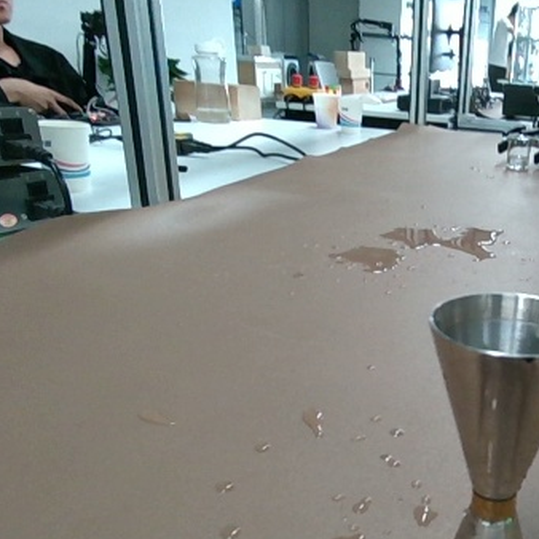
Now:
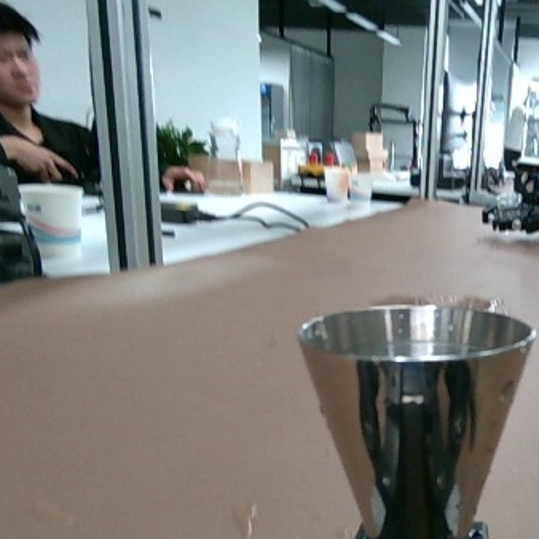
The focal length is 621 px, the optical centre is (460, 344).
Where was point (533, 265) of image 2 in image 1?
[528, 194]
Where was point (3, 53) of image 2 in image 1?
out of view
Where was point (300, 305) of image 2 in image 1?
[316, 237]
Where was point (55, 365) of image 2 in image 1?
[112, 297]
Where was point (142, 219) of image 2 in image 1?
[160, 155]
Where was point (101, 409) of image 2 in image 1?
[166, 335]
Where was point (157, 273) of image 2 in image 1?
[177, 207]
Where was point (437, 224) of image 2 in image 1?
[432, 151]
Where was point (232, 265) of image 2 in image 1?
[242, 198]
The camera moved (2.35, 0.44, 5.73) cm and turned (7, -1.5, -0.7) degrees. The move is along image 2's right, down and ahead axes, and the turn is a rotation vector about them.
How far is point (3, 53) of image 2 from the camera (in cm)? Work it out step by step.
Match in image 1: out of view, so can't triangulate
Estimated depth ≈ 147.9 cm
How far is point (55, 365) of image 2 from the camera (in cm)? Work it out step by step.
Match in image 1: (112, 297)
Lens distortion: too large to triangulate
Estimated depth ≈ 42.0 cm
